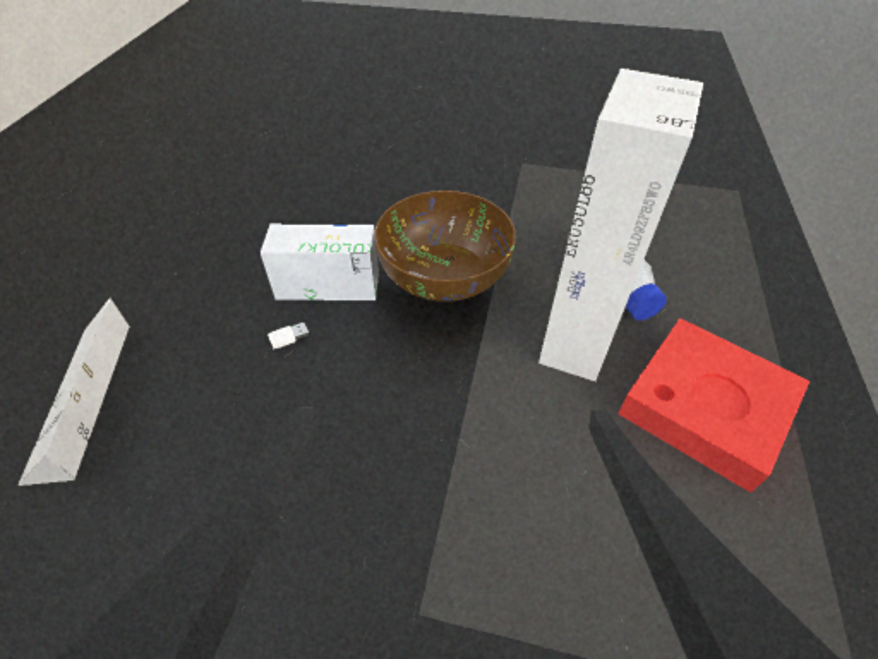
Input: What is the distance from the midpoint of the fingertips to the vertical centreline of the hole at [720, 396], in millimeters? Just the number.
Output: 228
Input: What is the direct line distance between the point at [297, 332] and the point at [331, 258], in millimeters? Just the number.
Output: 67
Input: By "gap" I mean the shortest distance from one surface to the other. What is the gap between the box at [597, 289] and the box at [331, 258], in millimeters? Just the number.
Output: 153
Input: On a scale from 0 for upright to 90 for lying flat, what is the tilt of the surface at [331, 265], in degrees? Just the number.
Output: 0
